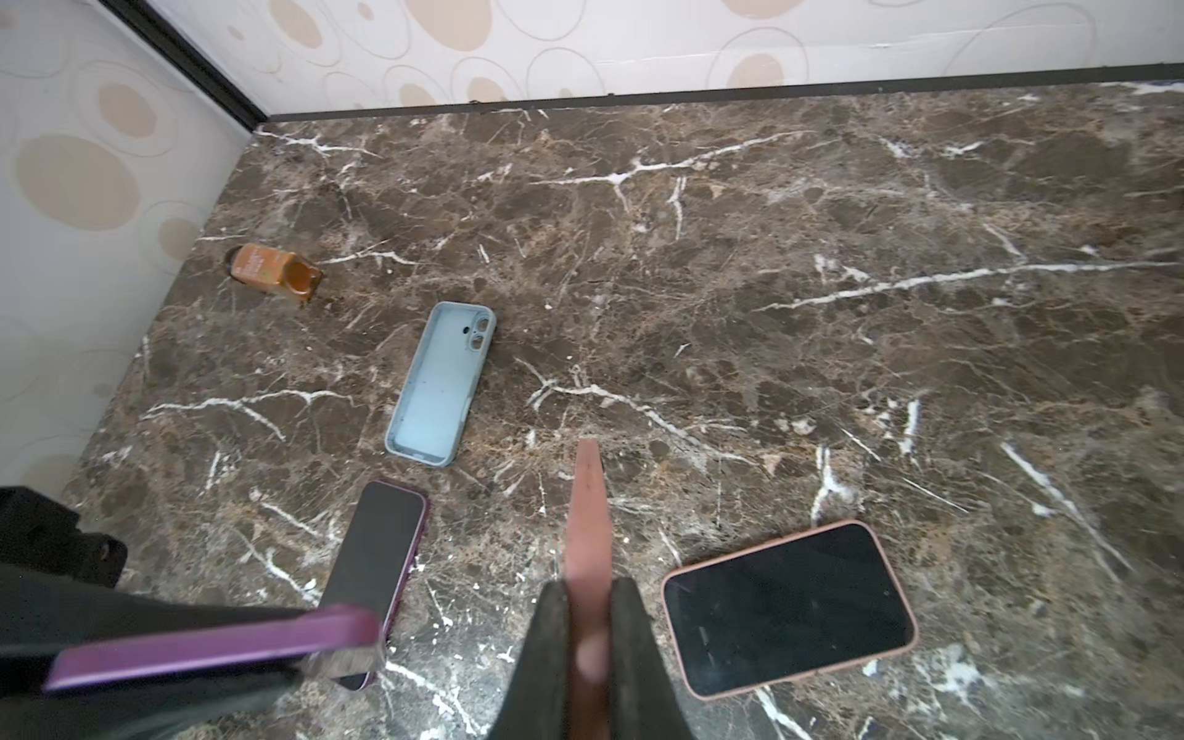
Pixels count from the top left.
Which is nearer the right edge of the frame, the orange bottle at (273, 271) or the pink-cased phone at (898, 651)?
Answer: The pink-cased phone
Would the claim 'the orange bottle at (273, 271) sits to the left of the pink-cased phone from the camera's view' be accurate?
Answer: Yes
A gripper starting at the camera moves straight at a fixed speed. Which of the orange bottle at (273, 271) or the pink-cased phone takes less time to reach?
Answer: The pink-cased phone
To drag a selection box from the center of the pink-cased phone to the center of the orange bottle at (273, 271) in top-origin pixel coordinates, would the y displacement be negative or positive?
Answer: Negative
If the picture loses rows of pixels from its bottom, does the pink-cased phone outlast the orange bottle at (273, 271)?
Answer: No
